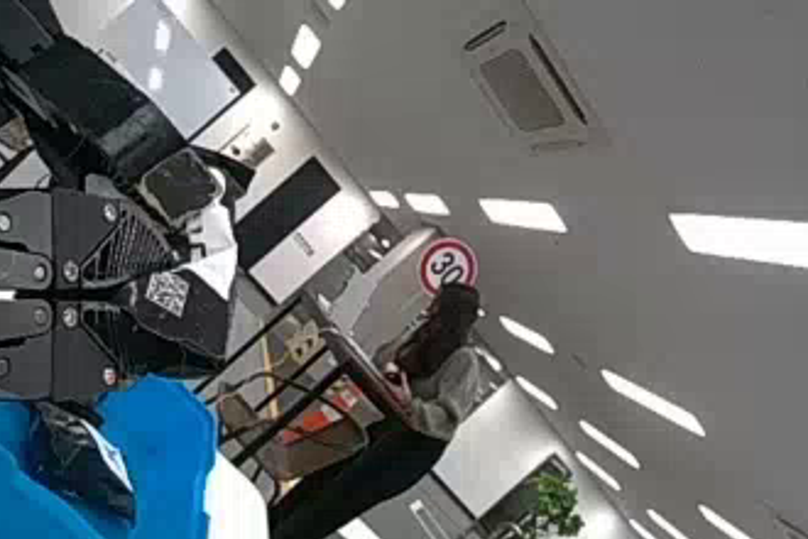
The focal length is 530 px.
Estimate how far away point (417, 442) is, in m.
2.006
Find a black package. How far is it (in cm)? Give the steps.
Position in the image: (74, 459)
Endpoints: (30, 437), (129, 479)
Span in pixels = √((129 - 30)² + (479 - 437)²) = 108 px
Physical span ≈ 9.1 cm
Distance from the camera = focal length · physical span / span in pixels = 530 · 9.1 / 108 = 44.7 cm
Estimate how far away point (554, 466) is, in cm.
694.1
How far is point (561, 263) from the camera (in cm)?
423.2
